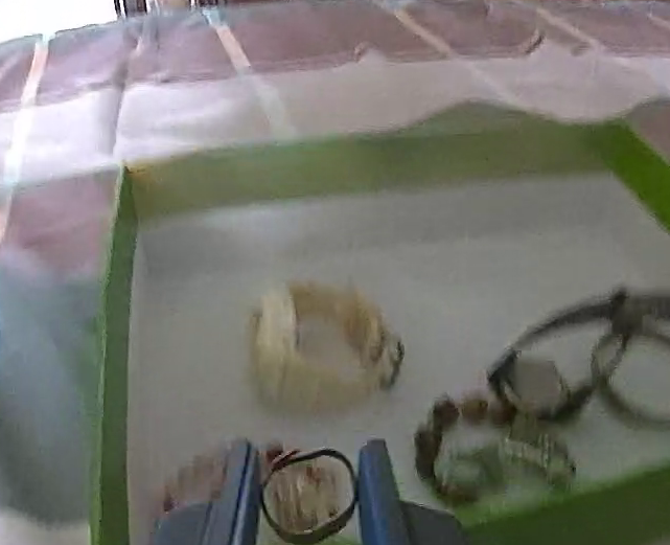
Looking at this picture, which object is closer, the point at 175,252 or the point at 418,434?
the point at 418,434

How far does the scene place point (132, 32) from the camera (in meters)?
0.662

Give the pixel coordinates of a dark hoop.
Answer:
(650,380)

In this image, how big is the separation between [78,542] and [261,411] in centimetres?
9.5

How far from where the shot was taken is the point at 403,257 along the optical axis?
0.347m

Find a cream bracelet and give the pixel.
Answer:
(318,345)

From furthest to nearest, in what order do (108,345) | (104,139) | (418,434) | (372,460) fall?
(104,139)
(418,434)
(108,345)
(372,460)

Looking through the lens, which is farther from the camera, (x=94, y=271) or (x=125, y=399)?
(x=94, y=271)

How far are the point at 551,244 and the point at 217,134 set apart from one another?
0.829 ft

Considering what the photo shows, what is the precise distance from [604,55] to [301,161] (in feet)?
1.567

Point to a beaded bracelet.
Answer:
(488, 453)

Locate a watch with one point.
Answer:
[546, 380]

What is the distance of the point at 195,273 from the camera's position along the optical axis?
13.03 inches

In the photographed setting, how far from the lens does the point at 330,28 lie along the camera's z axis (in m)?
0.654

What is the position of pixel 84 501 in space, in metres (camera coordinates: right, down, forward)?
(-0.100, 0.092, 0.232)

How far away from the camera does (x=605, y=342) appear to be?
0.298 meters

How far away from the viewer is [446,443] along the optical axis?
255mm

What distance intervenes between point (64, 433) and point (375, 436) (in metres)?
0.135

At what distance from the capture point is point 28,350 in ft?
0.958

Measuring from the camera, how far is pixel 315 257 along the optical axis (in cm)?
34.3

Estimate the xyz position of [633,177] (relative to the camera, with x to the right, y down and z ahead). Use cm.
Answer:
(17.0, -5.5, 33.5)

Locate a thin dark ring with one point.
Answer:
(307,497)
